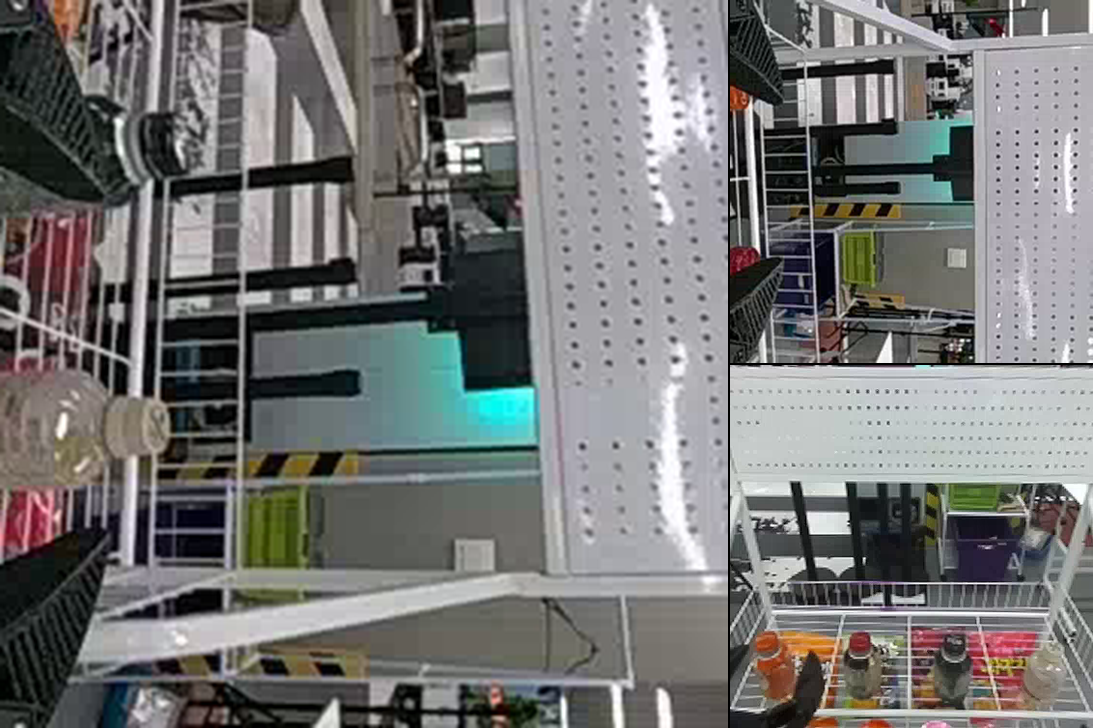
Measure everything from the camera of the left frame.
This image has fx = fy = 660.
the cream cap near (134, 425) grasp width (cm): 3
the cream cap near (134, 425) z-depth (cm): 33
